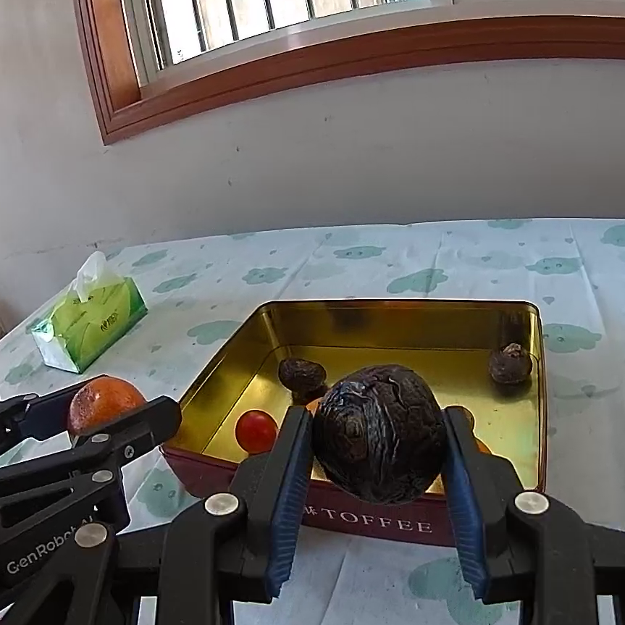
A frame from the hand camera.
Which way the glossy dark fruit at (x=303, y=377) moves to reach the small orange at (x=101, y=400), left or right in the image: left.
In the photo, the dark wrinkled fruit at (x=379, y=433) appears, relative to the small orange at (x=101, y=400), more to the right.
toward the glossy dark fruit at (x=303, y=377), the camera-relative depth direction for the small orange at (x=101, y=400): farther
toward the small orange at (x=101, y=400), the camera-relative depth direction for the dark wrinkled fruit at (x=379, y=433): farther
